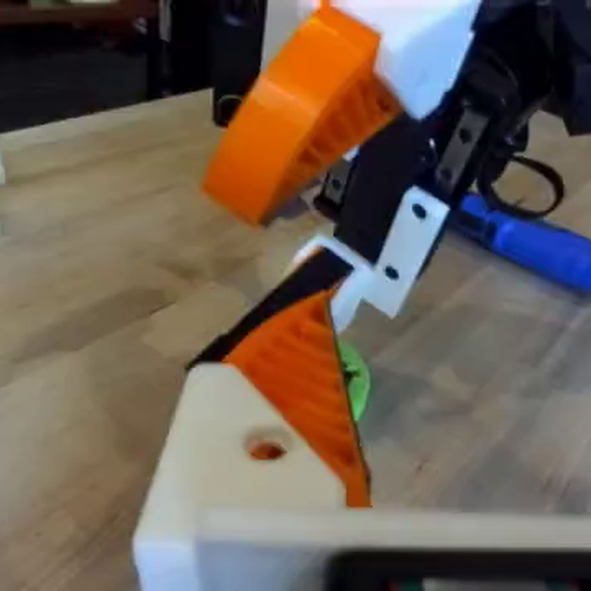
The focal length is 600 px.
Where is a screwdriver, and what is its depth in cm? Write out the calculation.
Pixel: (545, 248)
Edge pixels: (532, 271), (551, 224)
Size in pixels = √((551 - 532)² + (271 - 224)²) = 51 px
Physical size ≈ 4.4 cm
Depth = focal length × physical size / size in pixels = 600 × 4.4 / 51 = 51.8 cm
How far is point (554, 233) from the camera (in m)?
0.52
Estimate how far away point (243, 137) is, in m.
0.16
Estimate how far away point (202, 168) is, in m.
0.60
